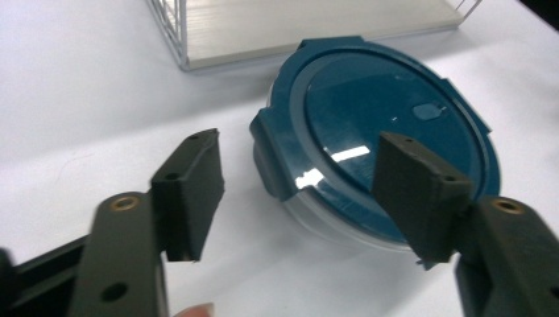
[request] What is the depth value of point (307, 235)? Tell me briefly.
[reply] That's 19.4 centimetres.
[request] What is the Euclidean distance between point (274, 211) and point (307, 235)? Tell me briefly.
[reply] About 2.7 centimetres.
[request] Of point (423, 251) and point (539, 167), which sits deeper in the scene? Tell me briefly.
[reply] My answer is point (539, 167).
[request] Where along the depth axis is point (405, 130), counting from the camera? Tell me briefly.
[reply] 17.2 centimetres or so.
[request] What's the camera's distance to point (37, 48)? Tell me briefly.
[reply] Estimated at 21.4 centimetres.
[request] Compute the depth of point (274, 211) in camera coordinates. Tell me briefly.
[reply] The camera is 19.7 centimetres from point (274, 211).
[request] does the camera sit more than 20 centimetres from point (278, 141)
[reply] no
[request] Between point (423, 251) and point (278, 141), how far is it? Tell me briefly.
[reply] About 8.3 centimetres apart.
